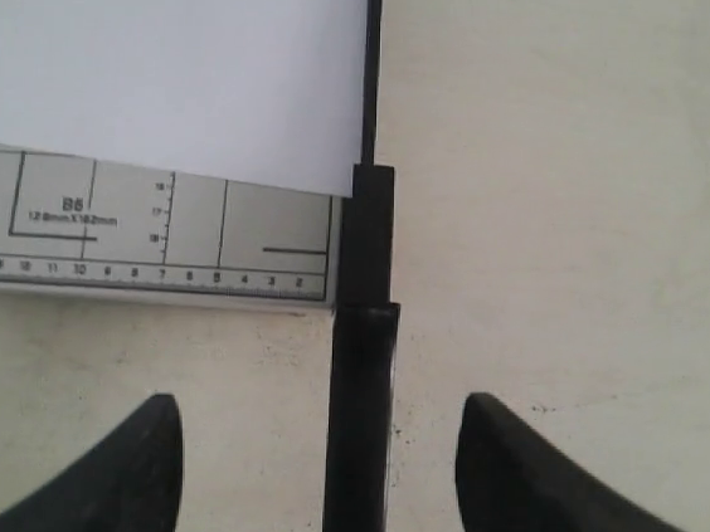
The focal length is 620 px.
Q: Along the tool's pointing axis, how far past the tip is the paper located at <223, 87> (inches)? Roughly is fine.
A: 6 inches.
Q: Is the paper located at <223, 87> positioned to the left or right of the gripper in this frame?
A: Left.
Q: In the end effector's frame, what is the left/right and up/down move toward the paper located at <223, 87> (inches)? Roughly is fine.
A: Left 1 inch, up 2 inches.
